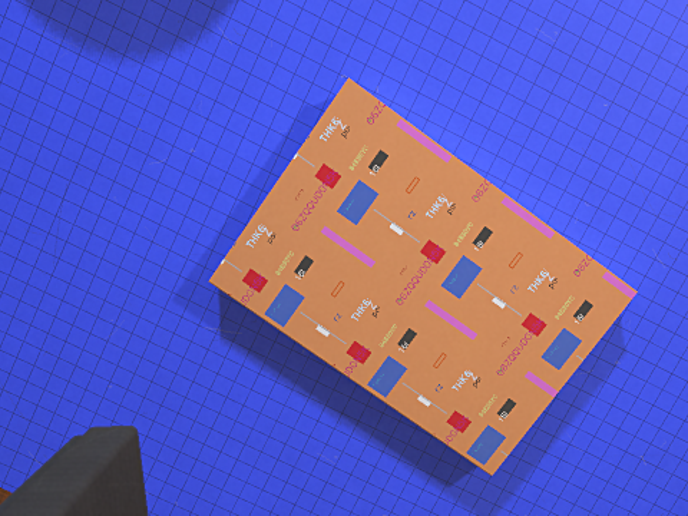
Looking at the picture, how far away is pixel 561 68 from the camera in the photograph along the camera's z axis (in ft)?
1.12

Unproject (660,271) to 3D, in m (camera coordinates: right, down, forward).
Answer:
(0.209, 0.009, 0.354)

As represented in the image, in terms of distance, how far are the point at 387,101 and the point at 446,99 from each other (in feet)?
0.12

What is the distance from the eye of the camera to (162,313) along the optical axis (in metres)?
0.38

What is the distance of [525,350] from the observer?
1.136ft

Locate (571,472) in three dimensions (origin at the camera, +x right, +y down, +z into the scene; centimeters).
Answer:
(15.8, 14.9, 37.7)

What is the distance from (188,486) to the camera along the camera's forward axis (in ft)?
1.30

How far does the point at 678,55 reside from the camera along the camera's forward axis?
0.34m

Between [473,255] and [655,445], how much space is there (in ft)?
0.62

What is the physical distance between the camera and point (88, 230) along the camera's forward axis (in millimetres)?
378

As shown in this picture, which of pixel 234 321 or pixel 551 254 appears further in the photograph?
pixel 234 321

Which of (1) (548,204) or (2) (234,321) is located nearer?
(1) (548,204)

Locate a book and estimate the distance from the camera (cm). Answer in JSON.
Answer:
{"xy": [420, 280], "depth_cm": 34.5}

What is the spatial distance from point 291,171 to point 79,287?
16.5 centimetres

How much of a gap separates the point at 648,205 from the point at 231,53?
11.16 inches

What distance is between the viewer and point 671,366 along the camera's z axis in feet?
1.19

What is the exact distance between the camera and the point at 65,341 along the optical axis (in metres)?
0.39
